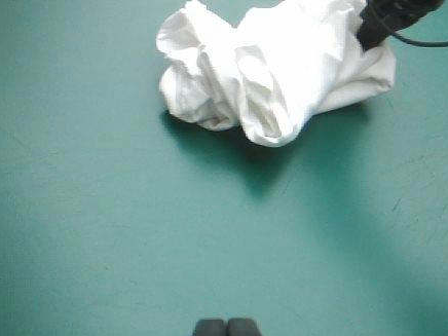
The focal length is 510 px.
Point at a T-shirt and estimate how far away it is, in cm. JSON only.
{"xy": [276, 72], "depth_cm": 44.0}
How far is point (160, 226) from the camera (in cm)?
46.8
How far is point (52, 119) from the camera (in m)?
0.513
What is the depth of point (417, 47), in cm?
63.0
